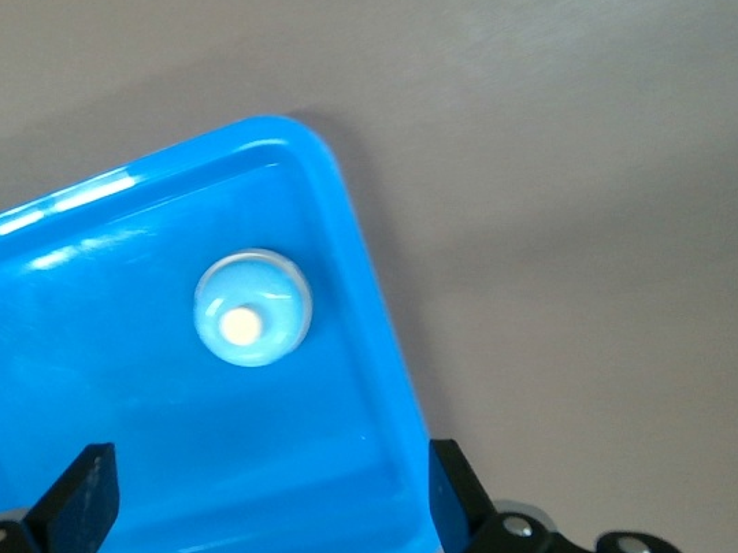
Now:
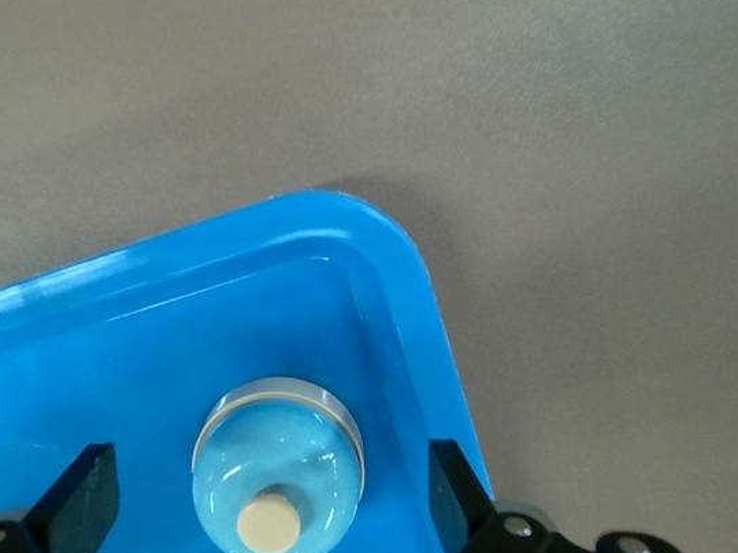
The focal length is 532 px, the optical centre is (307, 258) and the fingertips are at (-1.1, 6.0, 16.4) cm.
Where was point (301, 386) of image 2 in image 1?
[266, 252]
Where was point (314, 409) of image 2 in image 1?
[274, 265]
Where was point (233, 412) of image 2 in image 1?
[221, 267]
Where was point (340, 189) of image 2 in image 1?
[288, 118]
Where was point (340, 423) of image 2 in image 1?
[291, 274]
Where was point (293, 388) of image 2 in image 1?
[260, 252]
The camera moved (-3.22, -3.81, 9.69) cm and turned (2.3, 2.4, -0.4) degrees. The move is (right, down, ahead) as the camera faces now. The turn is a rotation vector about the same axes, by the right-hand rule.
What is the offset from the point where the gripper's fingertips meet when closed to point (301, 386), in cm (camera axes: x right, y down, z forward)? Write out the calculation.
Match in image 1: (266, 252)
Lens distortion: small
Without the rotation = (266, 252) rotated by (-2.3, -2.4, 0.4) degrees = (243, 273)
Shift in y = 273 - 386 = -113 px
Pixels from centre = 273 - 258 = 15 px
Depth = (focal length * move down - pixels from centre * move ahead) / shift = (532 * (-3.81) - 15 * 9.69) / (-113) = (-2026.92 - 145.35) / (-113) = -2172.27 / (-113) = 19.2 cm
Right of the camera = (x - centre x) * depth / focal length = (301 - 307) * 19.2 / 532 = -0.2 cm
Down from the camera = (y - centre y) * depth / focal length = (386 - 258) * 19.2 / 532 = 4.6 cm
Offset = (right, down, depth) - fingertips = (-0.2, 4.6, 19.2) - (-1.1, 6.0, 16.4) = (0.9, -1.4, 2.8) cm
Would the fingertips close on that exact spot? no
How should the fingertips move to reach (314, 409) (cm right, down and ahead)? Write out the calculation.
Match in image 1: (274, 265)
Lens distortion: small
Without the rotation = (274, 265) rotated by (-2.3, -2.4, 0.4) degrees = (251, 286)
Shift in y = 286 - 409 = -123 px
Pixels from centre = 286 - 258 = 28 px
Depth = (focal length * move down - pixels from centre * move ahead) / shift = (532 * (-3.81) - 28 * 9.69) / (-123) = (-2026.92 - 271.32) / (-123) = -2298.24 / (-123) = 18.7 cm
Right of the camera = (x - centre x) * depth / focal length = (314 - 307) * 18.7 / 532 = 0.2 cm
Down from the camera = (y - centre y) * depth / focal length = (409 - 258) * 18.7 / 532 = 5.3 cm
Offset = (right, down, depth) - fingertips = (0.2, 5.3, 18.7) - (-1.1, 6.0, 16.4) = (1.3, -0.7, 2.3) cm
Would the fingertips close on that exact spot? no
